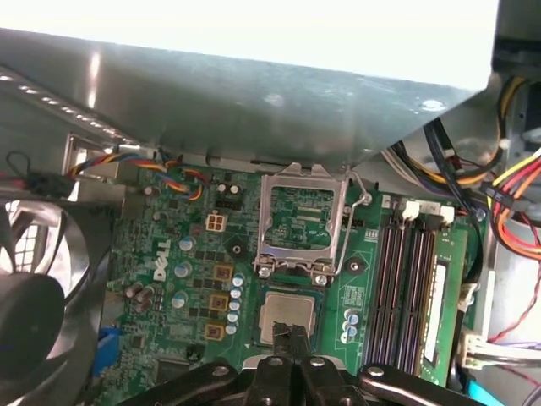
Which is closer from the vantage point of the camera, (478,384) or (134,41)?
(134,41)

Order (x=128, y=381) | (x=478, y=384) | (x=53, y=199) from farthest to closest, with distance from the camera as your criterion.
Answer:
(x=128, y=381) > (x=478, y=384) > (x=53, y=199)

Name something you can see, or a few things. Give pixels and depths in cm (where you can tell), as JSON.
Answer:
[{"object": "motherboard", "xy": [170, 280], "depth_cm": 21.5}, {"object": "cpu", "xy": [286, 320]}]

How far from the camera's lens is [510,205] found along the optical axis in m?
0.170

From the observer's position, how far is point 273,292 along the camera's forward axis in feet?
0.682

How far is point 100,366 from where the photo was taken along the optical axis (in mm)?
193

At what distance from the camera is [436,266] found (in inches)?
7.78

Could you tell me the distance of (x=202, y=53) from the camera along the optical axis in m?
0.075

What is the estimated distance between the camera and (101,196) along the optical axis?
18.7cm

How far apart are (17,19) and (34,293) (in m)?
0.087

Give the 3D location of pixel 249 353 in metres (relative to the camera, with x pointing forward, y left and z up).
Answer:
(0.212, 0.013, -0.093)

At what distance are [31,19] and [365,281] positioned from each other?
20.1 cm

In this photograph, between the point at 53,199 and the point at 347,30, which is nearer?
the point at 347,30

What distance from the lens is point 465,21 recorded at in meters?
0.073

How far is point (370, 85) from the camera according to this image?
0.262 feet

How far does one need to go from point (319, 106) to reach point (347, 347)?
167mm

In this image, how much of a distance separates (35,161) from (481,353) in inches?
9.88

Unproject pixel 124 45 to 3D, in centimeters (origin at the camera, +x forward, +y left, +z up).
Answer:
(7.6, 3.3, 3.7)
